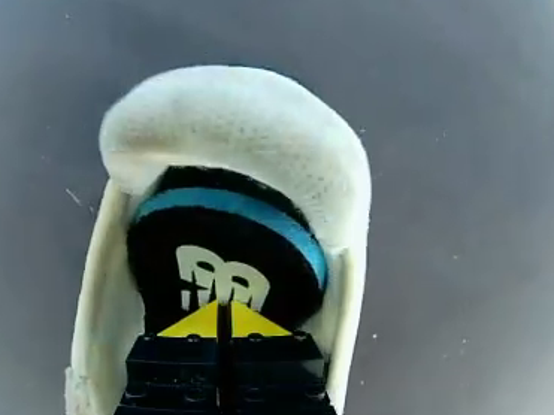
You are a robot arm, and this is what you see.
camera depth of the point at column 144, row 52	14.8 cm
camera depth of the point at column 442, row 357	17.8 cm
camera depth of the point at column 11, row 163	14.1 cm
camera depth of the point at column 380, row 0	16.2 cm
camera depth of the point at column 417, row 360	17.5 cm
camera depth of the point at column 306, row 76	15.9 cm
